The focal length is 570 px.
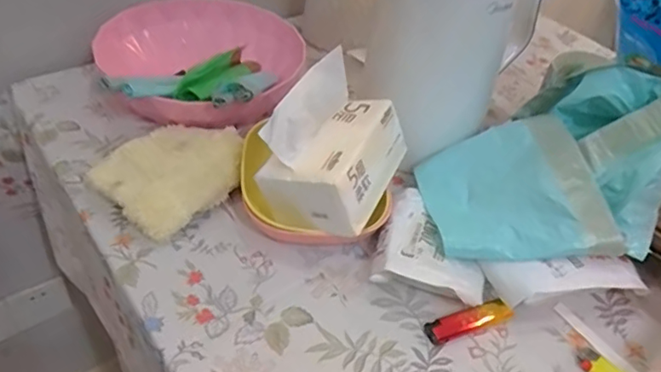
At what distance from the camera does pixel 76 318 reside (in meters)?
0.987

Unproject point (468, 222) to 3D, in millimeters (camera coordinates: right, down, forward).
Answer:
(124, 33, 510)

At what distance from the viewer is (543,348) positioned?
1.561 ft

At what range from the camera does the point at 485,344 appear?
18.57 inches

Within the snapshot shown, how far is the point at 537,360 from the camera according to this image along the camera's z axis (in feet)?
1.533

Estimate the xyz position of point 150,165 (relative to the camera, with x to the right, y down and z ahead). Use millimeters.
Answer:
(-170, -19, 535)

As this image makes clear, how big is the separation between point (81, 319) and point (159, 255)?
1.910 feet

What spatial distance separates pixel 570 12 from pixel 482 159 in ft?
3.526

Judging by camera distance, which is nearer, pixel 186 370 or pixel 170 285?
pixel 186 370

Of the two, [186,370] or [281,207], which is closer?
[186,370]

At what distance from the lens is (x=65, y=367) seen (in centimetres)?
104.5

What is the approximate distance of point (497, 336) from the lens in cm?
47.9

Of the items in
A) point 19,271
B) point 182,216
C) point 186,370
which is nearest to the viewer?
point 186,370

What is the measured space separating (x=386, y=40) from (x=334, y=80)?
0.095m

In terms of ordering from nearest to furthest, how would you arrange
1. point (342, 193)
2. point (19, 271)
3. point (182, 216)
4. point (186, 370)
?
point (186, 370) → point (342, 193) → point (182, 216) → point (19, 271)

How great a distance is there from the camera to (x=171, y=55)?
0.785 metres

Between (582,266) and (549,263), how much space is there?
2.9cm

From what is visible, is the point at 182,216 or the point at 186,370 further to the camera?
the point at 182,216

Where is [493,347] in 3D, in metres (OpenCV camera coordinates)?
(0.135, 0.134, 0.471)

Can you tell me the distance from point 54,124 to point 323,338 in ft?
1.267

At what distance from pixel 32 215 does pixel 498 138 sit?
641 mm

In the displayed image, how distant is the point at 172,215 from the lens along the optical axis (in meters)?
0.516

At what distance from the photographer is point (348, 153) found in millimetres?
482
